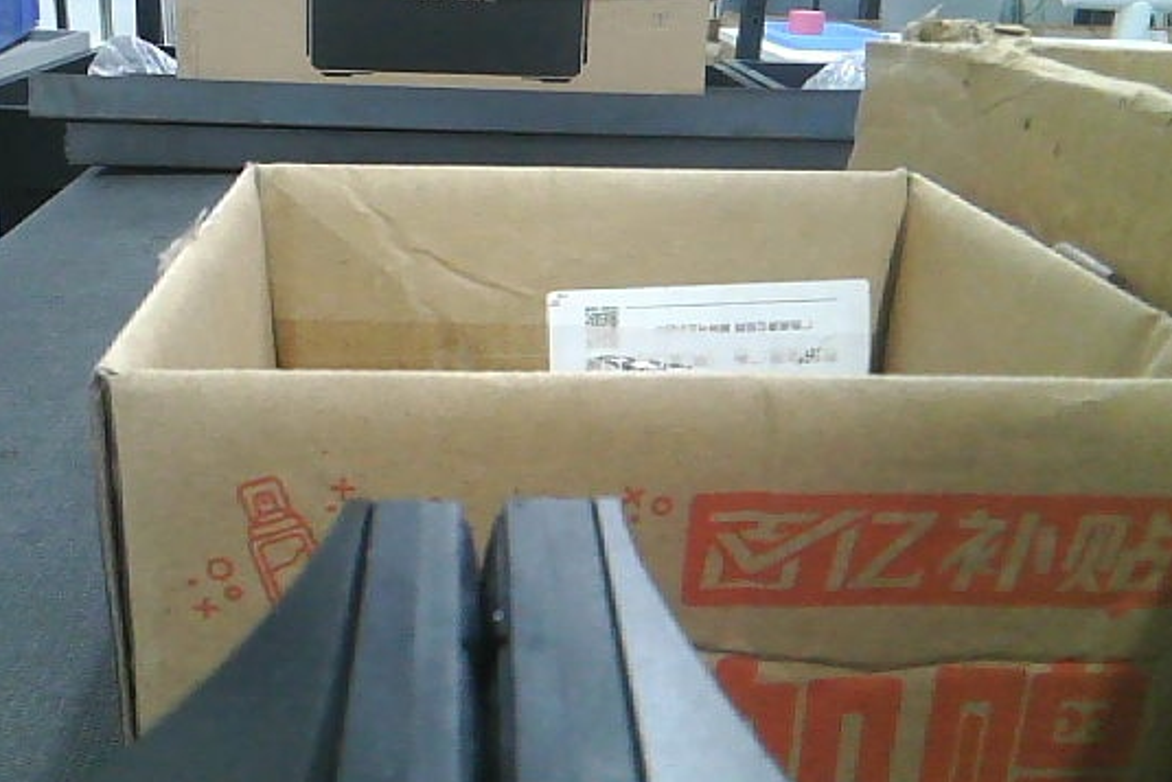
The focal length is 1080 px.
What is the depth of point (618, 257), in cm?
36.9
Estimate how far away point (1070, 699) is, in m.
0.210
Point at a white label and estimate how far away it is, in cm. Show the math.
Pixel: (765, 327)
Opposite edges: (548, 326), (868, 326)
Span in pixels = 868 - 548 = 320 px
Physical span ≈ 10.6 cm
Depth = focal length · physical span / span in pixels = 1080 · 10.6 / 320 = 35.8 cm
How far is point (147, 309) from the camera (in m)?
0.225
